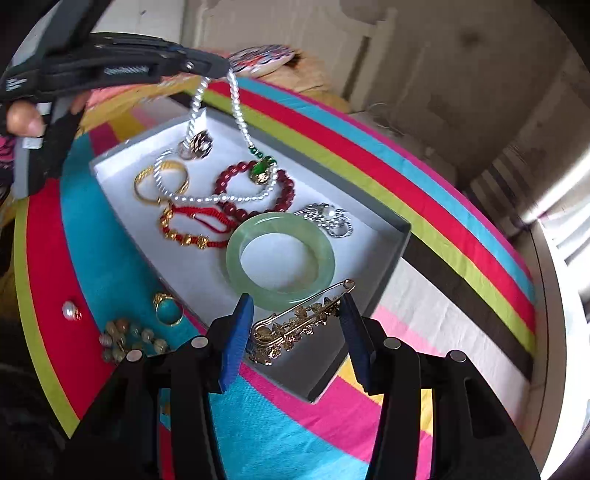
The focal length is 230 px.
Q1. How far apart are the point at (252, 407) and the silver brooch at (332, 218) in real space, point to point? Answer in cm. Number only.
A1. 16.2

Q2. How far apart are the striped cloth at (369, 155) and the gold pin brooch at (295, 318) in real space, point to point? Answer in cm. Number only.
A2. 28.9

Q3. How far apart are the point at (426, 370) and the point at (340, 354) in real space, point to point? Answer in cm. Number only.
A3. 6.9

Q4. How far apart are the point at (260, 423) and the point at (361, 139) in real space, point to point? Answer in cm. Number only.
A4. 40.0

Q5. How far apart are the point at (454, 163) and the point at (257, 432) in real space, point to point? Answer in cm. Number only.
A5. 112.8

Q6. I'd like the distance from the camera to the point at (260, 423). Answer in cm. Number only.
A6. 10.9

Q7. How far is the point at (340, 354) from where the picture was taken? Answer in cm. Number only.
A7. 12.7

